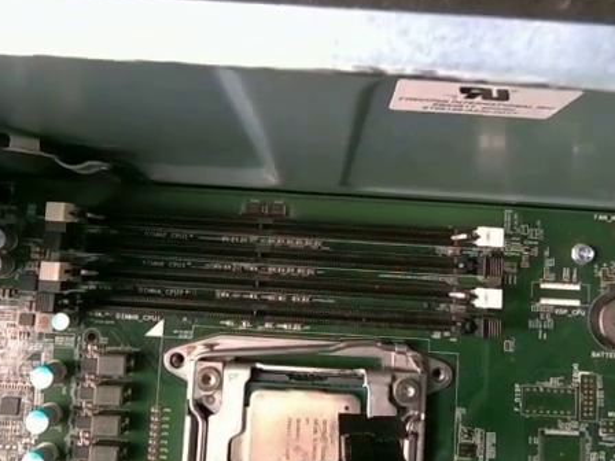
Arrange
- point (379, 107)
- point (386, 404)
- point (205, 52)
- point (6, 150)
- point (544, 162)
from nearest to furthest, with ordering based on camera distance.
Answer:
point (205, 52) → point (379, 107) → point (544, 162) → point (6, 150) → point (386, 404)

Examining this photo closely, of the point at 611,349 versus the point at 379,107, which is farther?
the point at 611,349

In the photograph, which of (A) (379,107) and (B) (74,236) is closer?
(A) (379,107)

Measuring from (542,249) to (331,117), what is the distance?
0.125 metres

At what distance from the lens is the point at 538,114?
9.8 centimetres

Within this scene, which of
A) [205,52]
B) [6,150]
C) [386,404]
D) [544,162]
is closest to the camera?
[205,52]

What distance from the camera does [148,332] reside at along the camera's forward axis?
20.0 centimetres

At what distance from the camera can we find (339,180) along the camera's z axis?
17.2 centimetres

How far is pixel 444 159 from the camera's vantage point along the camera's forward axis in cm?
13.9

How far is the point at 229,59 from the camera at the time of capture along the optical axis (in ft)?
0.175

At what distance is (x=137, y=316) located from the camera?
0.658ft

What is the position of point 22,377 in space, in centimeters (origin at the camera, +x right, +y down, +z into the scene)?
(-10.3, 5.3, 20.1)

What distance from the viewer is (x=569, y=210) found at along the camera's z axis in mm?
195

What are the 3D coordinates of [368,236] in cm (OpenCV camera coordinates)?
(2.2, 0.2, 19.8)

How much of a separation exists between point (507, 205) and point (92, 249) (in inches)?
5.97

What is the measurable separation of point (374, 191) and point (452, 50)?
5.36 inches

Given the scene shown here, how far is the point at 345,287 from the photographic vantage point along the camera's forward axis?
0.197m

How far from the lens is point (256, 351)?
0.195 meters

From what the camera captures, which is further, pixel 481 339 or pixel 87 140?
pixel 481 339

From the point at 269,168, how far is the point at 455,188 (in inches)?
2.41

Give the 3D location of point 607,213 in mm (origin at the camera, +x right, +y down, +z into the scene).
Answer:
(113, -6, 198)

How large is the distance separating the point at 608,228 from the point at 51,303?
0.655ft

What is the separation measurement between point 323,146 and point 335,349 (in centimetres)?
8.9
